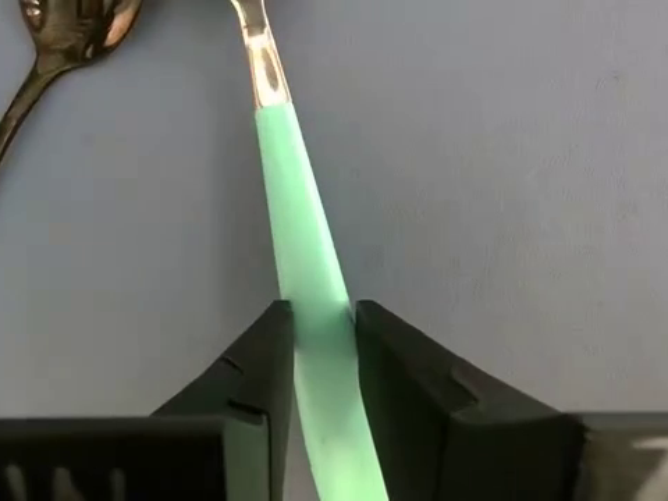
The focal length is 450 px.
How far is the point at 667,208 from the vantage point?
0.406ft

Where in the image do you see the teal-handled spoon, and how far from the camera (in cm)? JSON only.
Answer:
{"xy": [297, 209], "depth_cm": 10.8}

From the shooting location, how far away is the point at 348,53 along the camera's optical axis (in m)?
0.121

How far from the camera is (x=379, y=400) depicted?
0.090 metres

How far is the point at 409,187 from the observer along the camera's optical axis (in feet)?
0.398

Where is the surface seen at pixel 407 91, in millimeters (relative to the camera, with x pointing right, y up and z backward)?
(19, 42, -121)

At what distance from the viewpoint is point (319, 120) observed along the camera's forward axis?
121mm

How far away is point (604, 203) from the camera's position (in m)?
0.123

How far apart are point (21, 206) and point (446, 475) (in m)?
0.123

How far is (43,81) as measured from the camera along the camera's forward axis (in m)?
0.117

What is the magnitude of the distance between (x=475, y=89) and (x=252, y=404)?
100 mm

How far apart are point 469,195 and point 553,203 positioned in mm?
22

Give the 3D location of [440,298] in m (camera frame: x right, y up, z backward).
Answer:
(0.027, -0.013, -0.122)

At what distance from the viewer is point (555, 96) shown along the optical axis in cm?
12.3

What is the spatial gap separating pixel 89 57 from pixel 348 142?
0.075 metres
